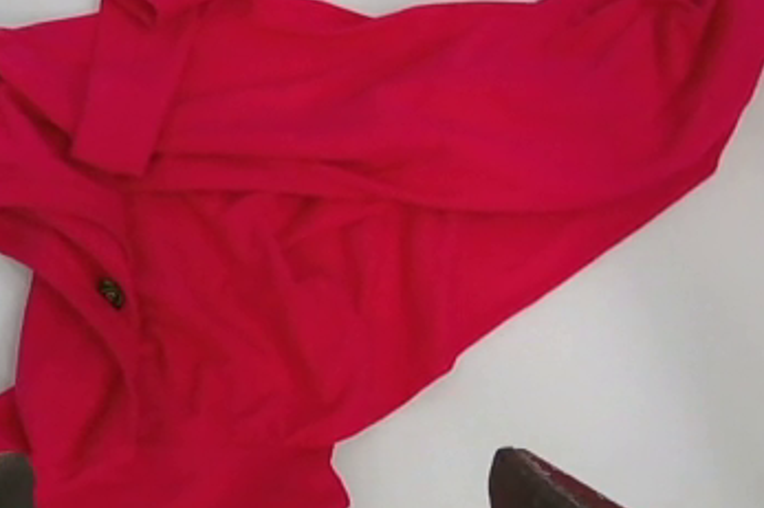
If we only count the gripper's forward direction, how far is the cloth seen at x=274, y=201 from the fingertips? Something like 30.3 cm.
